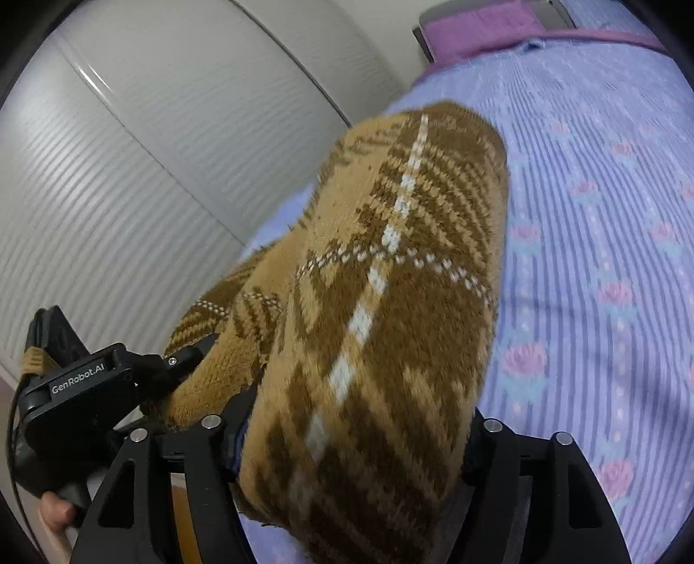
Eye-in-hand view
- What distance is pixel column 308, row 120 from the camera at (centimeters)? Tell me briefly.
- Pixel column 308, row 120 sits 103.6 centimeters from the camera.
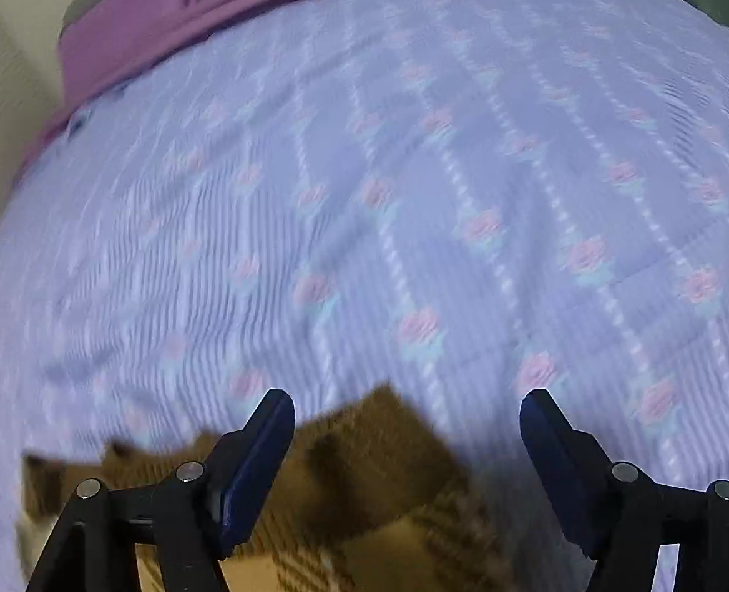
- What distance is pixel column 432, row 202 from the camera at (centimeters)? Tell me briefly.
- Pixel column 432, row 202 sits 22.1 centimeters from the camera.
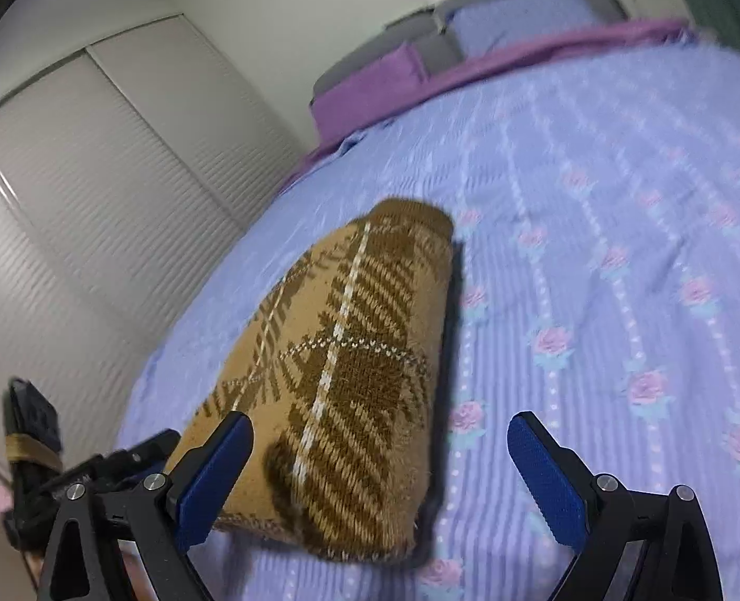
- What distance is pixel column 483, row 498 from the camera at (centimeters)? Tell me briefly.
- Pixel column 483, row 498 sits 12.7 centimeters from the camera.
